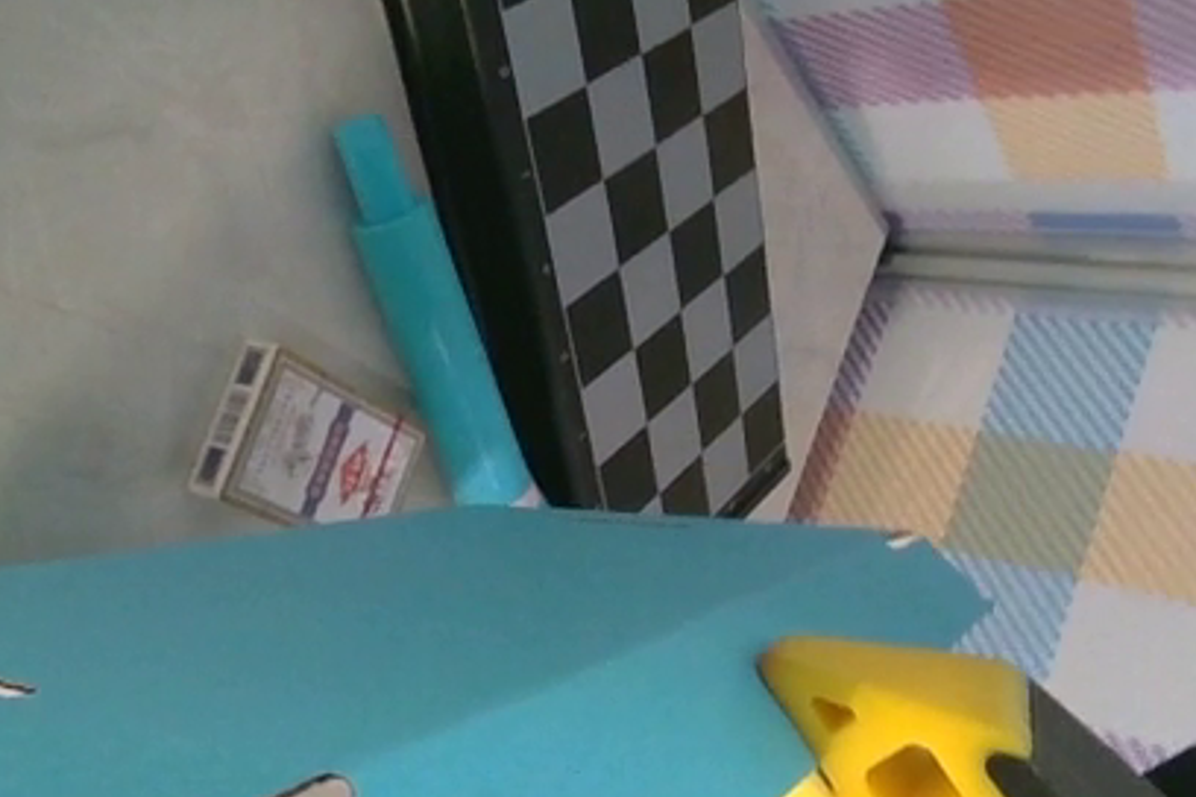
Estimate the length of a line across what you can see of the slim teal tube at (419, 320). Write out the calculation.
Physical size ≈ 3.1 cm
Edge pixels: (390, 331), (464, 304)
Size in pixels = sqrt((464 - 390)^2 + (331 - 304)^2) = 79 px
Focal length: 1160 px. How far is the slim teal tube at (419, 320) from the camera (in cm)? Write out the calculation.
Depth = focal length * physical size / size in pixels = 1160 * 3.1 / 79 = 45.5 cm
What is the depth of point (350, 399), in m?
0.436
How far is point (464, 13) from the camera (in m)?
0.410
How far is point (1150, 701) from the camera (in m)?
0.679
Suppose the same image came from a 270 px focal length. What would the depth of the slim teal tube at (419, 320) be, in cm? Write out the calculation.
Depth = focal length * physical size / size in pixels = 270 * 3.1 / 79 = 10.6 cm
